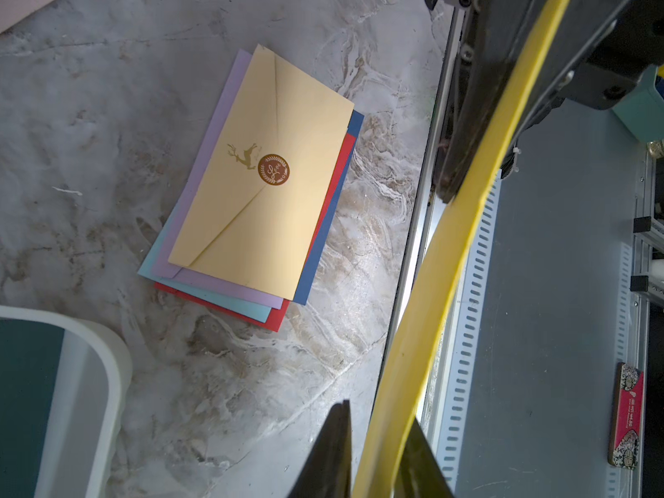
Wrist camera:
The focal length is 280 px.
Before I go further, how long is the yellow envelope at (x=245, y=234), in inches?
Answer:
Approximately 8.8 in.
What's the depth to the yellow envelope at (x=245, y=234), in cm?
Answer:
Approximately 27.0 cm.
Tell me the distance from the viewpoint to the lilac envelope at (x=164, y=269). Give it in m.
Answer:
Approximately 0.241 m.
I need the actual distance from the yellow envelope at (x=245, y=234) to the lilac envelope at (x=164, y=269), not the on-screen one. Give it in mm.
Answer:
Approximately 70 mm.
